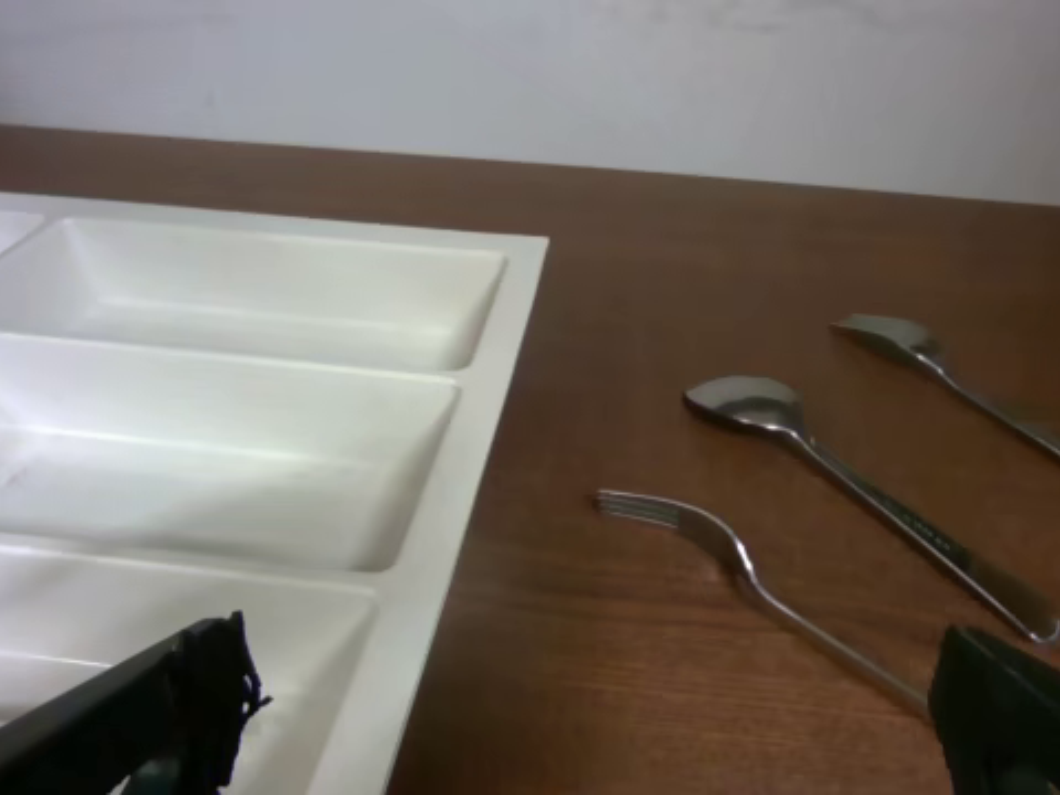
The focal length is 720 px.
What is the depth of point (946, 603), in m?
0.280
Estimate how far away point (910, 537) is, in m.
0.303
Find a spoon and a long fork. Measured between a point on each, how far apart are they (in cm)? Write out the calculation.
Spoon: pixel (740, 400), depth ≈ 35.6 cm
Long fork: pixel (696, 526), depth ≈ 30.4 cm
Offset in the image plane ≈ 6.1 cm
Depth offset = 35.6 - 30.4 = 5.2 cm
Total distance = sqrt(offset in the image plane^2 + depth offset^2) = sqrt(6.1^2 + 5.2^2) = 8.0 cm
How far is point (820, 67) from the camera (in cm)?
53.0
